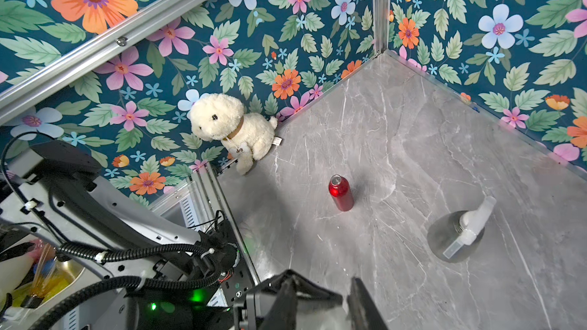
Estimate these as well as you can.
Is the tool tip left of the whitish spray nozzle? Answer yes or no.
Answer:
yes
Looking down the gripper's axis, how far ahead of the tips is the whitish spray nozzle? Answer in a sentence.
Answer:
For the fingertips to be even with the whitish spray nozzle, the arm must advance 0.193 m.
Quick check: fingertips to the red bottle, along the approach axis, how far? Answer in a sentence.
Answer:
Along where the gripper points, the separation between its tips and the red bottle is 0.340 m.
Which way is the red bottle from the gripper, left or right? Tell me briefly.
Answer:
The red bottle lies to the gripper's right.
